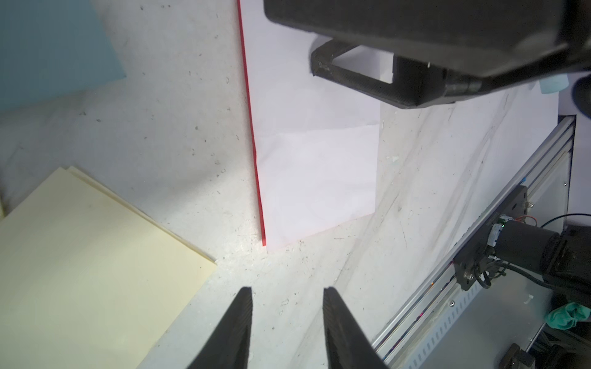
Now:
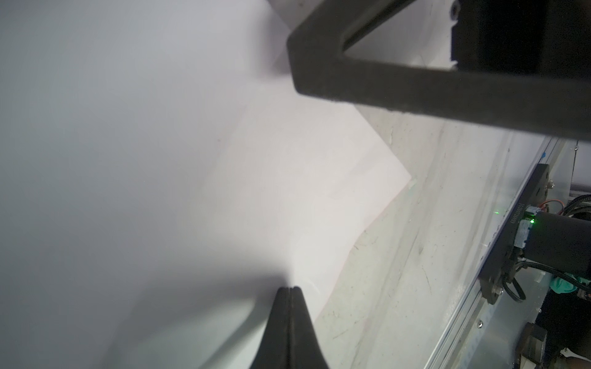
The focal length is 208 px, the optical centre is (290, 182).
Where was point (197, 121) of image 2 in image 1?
[294, 93]
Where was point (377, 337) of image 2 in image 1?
[363, 257]
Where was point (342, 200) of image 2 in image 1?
[350, 151]
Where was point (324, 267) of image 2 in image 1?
[335, 187]
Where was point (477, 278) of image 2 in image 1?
[452, 262]
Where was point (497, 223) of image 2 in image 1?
[472, 220]
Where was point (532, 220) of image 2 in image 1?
[503, 225]
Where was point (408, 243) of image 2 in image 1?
[390, 198]
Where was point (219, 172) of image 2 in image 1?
[297, 116]
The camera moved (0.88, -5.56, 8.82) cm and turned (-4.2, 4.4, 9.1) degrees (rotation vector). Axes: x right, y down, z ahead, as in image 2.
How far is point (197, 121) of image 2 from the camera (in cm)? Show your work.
Match in image 1: (294, 93)
Lens distortion: small
Without the rotation = (294, 93) rotated by (4.2, -4.4, -9.1) degrees = (262, 76)
Disparity in x = 262 - 197 = 65 px
Pixels from centre = 262 - 290 = -28 px
Depth = (focal length * move right - pixels from centre * move ahead) / disparity = (208 * 0.88 - (-28) * 8.82) / 65 = (183.04 - (-246.96)) / 65 = 430 / 65 = 6.6 cm
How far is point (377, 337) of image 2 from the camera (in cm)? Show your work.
Match in image 1: (363, 257)
Lens distortion: small, but non-square pixels can throw off triangulation
Estimated depth: about 14.8 cm
